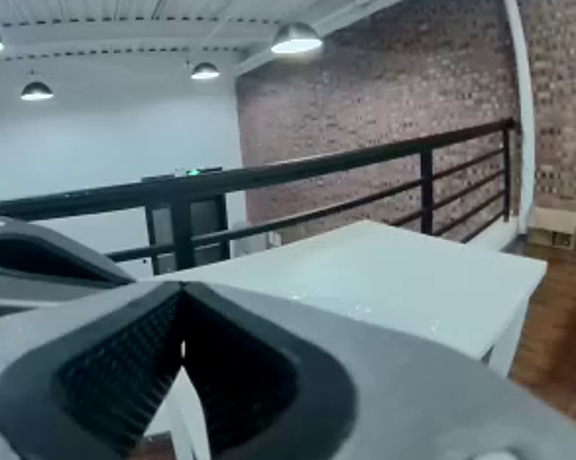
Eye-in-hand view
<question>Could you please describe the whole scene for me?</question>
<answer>This is an indoor space with a white table beside a dark railing, seen past the grey and black gripper in the foreground. Beyond the railing are a white wall and a brick wall, with dome-shaped lamps hanging from the ceiling. Part of a wooden-looking floor shows on the right.</answer>
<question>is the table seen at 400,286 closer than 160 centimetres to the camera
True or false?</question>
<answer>true</answer>
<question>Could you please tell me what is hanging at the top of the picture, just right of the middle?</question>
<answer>It is a dome-shaped ceiling lamp that is switched on.</answer>
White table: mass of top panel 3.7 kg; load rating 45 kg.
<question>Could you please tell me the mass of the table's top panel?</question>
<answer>3.7 kg</answer>
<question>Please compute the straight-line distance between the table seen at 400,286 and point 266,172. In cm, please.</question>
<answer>58.7</answer>
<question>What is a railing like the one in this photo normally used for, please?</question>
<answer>Keeping people from falling</answer>
